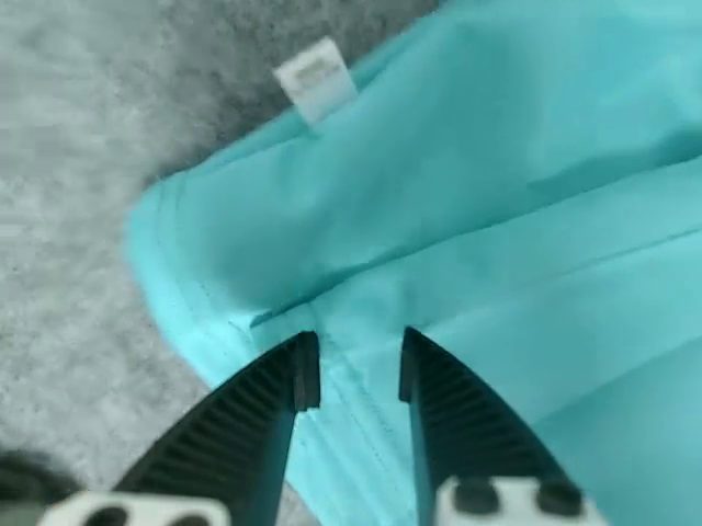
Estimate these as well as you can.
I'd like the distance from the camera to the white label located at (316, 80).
12.5 cm

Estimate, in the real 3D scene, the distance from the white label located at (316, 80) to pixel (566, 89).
6.1 cm

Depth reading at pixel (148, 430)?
16.3 cm

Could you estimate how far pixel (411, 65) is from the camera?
12.0 cm

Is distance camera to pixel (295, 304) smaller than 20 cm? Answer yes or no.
Yes

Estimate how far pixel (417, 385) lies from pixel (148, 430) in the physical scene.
10.2 cm

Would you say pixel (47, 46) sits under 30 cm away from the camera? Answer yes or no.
Yes

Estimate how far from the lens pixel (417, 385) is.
10.7 cm

